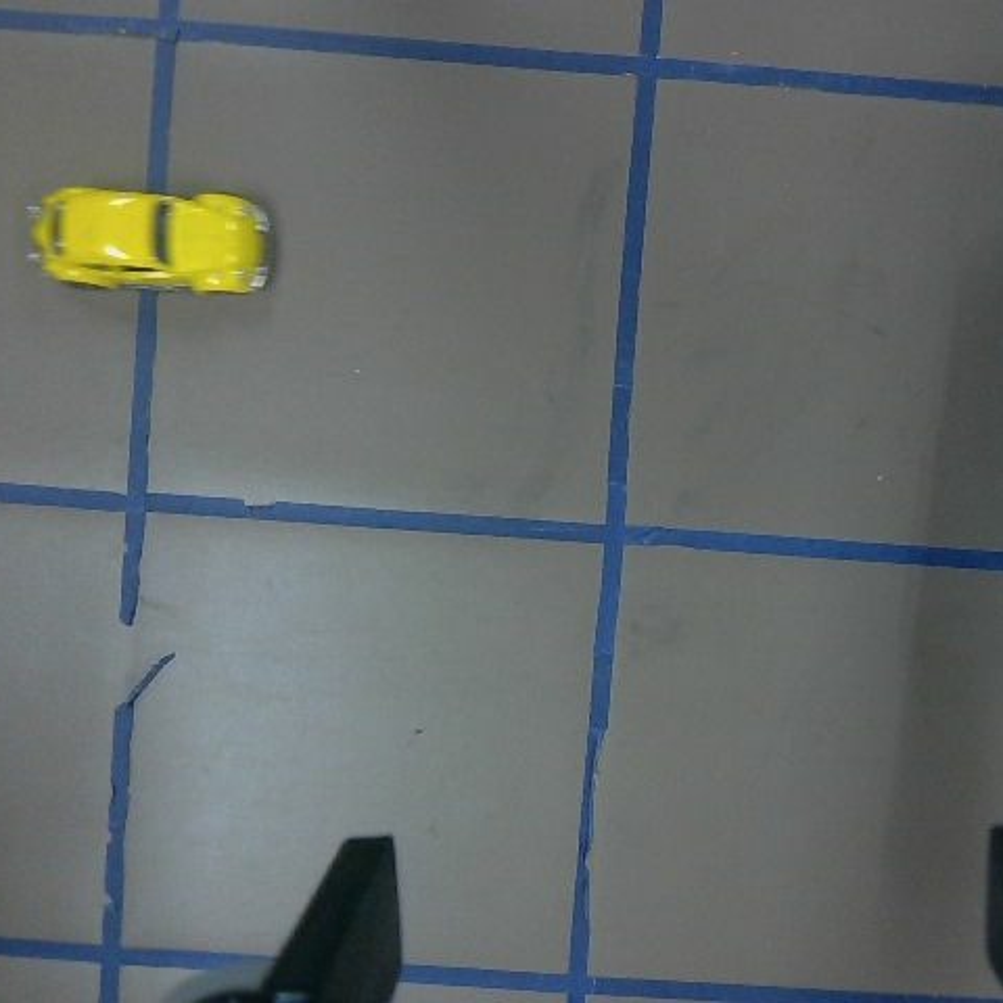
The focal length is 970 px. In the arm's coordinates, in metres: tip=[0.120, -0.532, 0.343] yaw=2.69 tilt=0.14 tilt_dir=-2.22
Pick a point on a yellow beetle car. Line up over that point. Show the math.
Yellow beetle car: pixel (101, 239)
Spot straight below the gripper: (623, 627)
Gap right in the image ≈ -0.250 m
Gap up in the image ≈ 0.200 m
Image right, in the arm's axes = (cos(yaw), sin(yaw)) = (cos(2.69), sin(2.69)) = (-0.900, 0.436)
Image up, in the arm's axes = (-sin(yaw), cos(yaw)) = (-0.436, -0.900)
Move = gap right × image right + gap up × image up = -0.250 × (-0.900, 0.436) + 0.200 × (-0.436, -0.900) = (0.138, -0.289) m
Target = tip + move = (0.120, -0.532) + (0.138, -0.289) = (0.258, -0.821) m
Distance to move = √(0.138² + (-0.289)²) = 0.320 m
Lined up already (within 0.02 m)? 0.320 ≥ 0.02, so no
